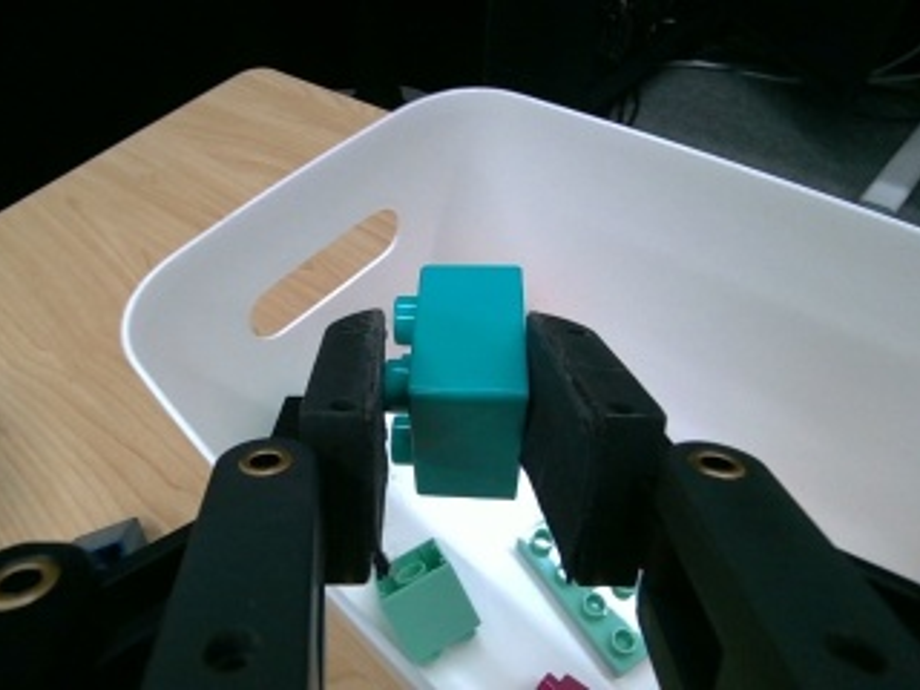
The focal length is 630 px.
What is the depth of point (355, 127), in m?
0.53
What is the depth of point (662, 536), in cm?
7.5
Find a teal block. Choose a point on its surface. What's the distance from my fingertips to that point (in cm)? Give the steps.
Where the fingertips would meet: pixel (452, 392), depth ≈ 11.2 cm
Teal block: pixel (429, 610), depth ≈ 24.6 cm
Ahead = object depth - fingertip depth = 24.6 - 11.2 = 13.4 cm
Right of the fingertips ≈ 0.2 cm
Down from the fingertips ≈ 9.6 cm
Distance = √(ahead² + right² + down²) = √(13.4² + 0.2² + 9.6²) = 16.5 cm
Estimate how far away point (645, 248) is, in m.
0.25
